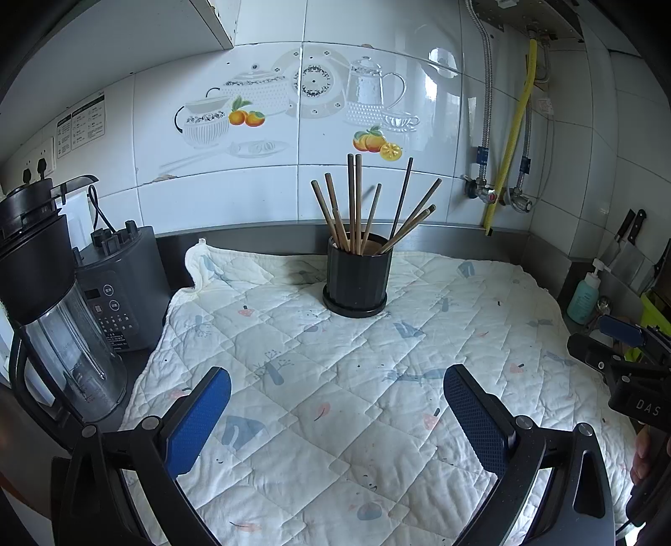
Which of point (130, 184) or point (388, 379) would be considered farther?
point (130, 184)

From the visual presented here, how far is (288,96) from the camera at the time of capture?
0.403 m

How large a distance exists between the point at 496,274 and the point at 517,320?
0.607ft

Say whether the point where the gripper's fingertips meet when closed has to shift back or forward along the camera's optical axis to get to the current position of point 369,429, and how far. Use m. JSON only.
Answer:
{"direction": "forward", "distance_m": 0.157}

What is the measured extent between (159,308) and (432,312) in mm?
538

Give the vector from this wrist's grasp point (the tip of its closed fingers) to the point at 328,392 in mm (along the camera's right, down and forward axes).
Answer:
(-10, 105, 205)

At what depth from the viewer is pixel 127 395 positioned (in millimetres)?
282

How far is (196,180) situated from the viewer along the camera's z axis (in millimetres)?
456

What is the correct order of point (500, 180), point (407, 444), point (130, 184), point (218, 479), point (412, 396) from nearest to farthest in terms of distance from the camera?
point (218, 479)
point (407, 444)
point (412, 396)
point (130, 184)
point (500, 180)

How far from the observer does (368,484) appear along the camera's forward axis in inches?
8.84

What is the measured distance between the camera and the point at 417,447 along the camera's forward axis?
26.3 cm

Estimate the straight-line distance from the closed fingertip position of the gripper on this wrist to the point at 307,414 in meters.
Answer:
0.216

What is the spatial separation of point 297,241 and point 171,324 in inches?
12.46

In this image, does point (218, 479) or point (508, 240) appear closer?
point (218, 479)

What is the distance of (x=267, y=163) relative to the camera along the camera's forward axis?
47.3 centimetres

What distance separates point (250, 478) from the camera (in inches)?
8.66

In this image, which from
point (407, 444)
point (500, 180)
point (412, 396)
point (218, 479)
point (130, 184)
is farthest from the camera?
point (500, 180)

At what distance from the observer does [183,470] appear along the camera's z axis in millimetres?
62

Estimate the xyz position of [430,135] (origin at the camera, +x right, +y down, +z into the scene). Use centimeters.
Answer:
(21.9, -36.1, 49.1)

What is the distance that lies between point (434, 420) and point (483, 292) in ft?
1.309

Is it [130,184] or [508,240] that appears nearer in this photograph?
[130,184]

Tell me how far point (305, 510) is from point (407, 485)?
0.115m

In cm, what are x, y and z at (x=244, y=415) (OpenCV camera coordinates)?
(-11.7, 16.0, 29.0)

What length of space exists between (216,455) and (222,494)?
52mm

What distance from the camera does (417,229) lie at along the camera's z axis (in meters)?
0.586

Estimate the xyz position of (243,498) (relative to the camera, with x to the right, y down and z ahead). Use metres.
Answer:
(-0.099, 0.223, 0.197)

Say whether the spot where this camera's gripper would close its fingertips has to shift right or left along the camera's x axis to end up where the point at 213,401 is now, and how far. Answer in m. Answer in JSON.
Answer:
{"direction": "left", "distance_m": 0.053}
